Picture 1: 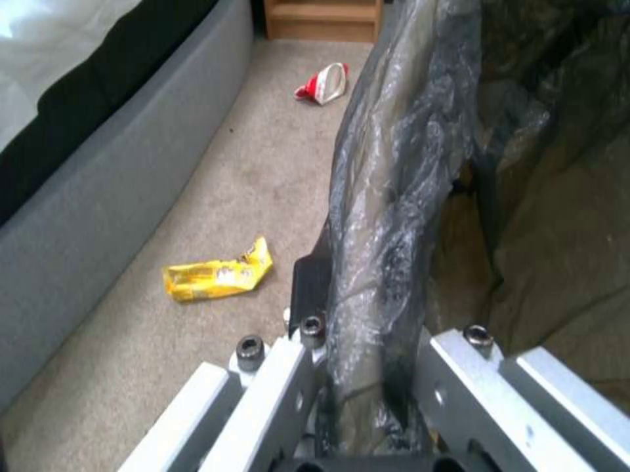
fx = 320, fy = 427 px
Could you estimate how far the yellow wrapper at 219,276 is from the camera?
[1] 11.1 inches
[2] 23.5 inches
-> 2
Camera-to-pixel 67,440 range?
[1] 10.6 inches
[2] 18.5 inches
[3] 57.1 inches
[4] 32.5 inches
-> 2
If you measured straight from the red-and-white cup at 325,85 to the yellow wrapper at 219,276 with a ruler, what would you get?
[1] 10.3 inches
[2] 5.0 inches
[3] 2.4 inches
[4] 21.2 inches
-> 4
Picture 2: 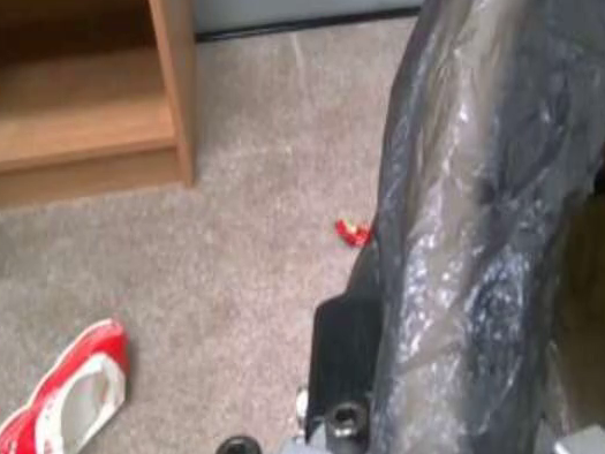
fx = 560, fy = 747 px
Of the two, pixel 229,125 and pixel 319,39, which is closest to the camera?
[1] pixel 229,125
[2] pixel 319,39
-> 1
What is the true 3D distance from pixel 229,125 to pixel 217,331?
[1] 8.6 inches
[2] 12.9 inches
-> 2
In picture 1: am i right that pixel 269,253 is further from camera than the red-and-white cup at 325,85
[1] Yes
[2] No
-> 2
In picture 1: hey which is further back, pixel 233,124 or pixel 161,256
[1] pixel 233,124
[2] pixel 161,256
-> 1
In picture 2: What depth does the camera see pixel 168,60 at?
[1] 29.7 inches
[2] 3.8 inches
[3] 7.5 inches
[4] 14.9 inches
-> 1
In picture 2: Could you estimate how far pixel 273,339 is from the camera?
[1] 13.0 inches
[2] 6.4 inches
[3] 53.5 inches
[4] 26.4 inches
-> 4
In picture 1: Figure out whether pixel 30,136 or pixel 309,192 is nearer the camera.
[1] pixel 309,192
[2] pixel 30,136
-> 2
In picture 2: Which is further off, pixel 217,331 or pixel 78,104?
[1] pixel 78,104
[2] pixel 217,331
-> 1
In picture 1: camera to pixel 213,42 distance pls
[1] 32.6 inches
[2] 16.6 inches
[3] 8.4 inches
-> 1
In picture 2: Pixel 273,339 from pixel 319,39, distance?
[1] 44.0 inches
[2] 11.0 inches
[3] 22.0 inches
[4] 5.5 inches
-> 3
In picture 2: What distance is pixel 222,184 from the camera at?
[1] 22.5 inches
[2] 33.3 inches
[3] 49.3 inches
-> 2
